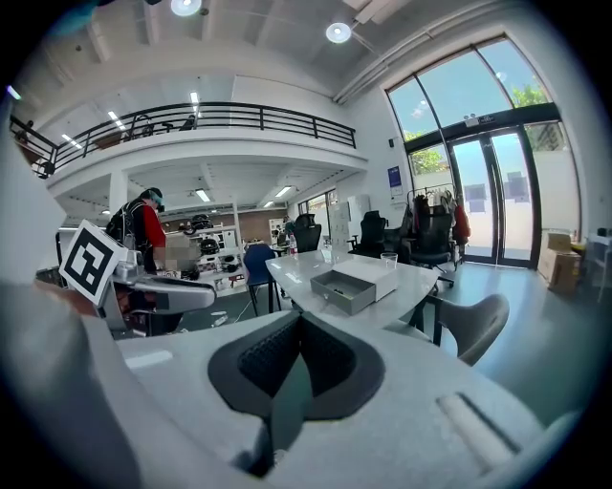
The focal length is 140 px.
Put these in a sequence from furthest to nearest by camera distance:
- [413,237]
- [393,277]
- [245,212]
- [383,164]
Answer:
1. [245,212]
2. [383,164]
3. [413,237]
4. [393,277]

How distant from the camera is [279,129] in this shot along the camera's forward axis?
2.641 meters

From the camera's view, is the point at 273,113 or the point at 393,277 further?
the point at 273,113

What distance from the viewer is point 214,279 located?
7.363ft

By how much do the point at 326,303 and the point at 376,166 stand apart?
12.943 feet

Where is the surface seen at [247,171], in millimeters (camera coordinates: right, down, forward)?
(-1523, -1826, 3436)

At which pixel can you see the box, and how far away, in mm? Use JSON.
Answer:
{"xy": [349, 286], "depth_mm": 571}

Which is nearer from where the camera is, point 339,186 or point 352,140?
point 352,140

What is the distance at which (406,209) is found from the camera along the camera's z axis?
2.755 metres

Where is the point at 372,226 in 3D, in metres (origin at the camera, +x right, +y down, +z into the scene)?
(1.302, -0.270, 2.639)

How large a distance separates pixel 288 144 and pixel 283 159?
0.311 metres

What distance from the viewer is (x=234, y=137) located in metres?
2.003

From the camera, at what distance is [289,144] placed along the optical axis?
2537 millimetres

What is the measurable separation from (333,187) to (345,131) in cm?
189.9

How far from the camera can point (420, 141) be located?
91.98 inches

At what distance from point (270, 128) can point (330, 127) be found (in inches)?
66.41

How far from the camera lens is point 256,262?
188.1cm

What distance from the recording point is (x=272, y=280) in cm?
137.0
